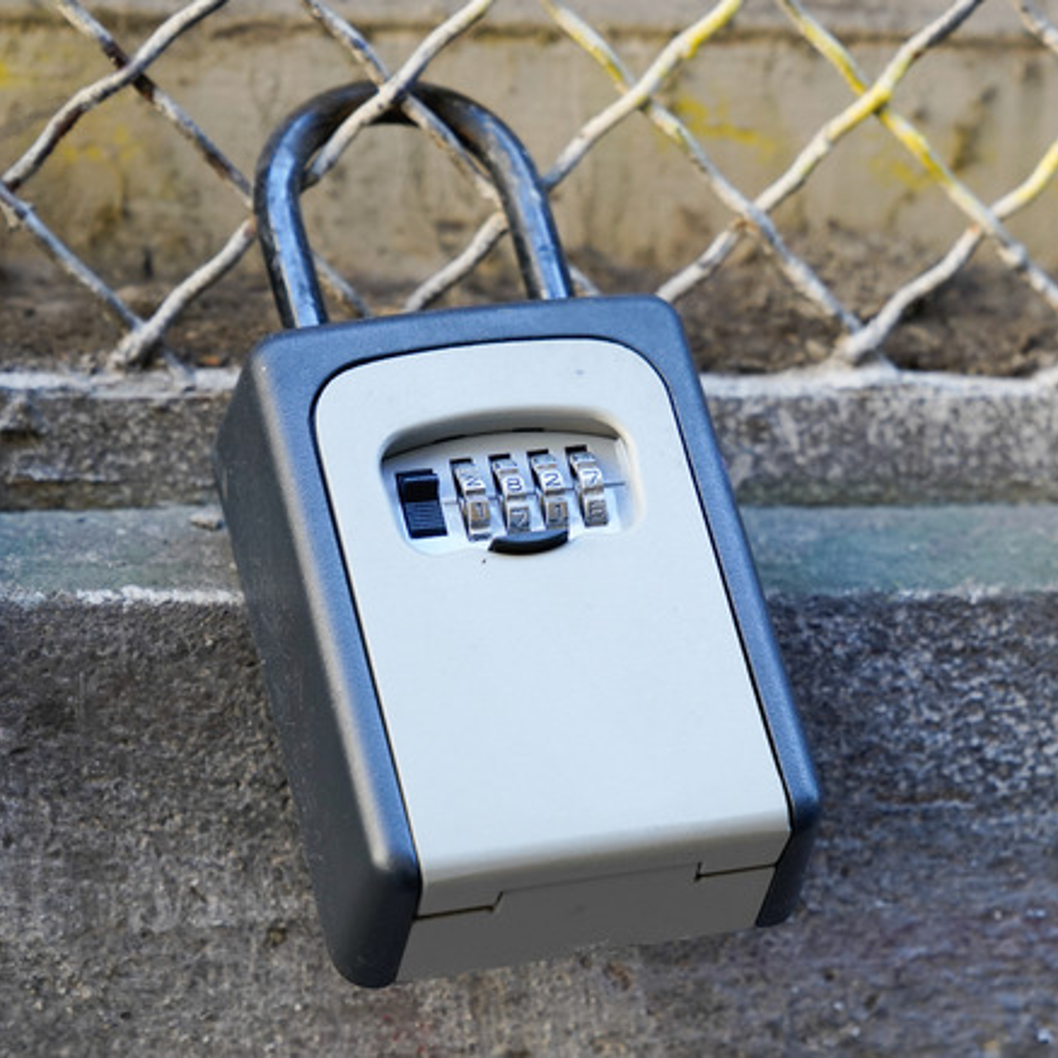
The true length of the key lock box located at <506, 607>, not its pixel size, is 16.2 centimetres.
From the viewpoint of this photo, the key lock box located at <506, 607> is 47.2 centimetres away.
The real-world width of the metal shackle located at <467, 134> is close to 5.8 centimetres.
